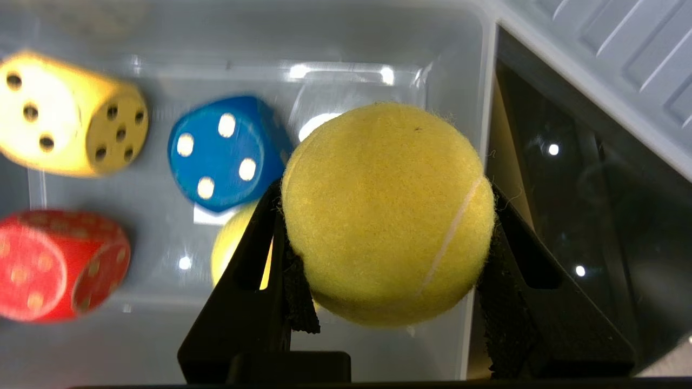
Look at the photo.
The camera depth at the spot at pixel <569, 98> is 0.206 metres.
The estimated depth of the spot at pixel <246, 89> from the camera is 0.203 metres.
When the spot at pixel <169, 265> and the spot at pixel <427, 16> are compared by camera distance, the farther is the spot at pixel <169, 265>.
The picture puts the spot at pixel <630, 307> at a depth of 0.221 metres.
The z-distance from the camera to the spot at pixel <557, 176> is 0.214 metres.
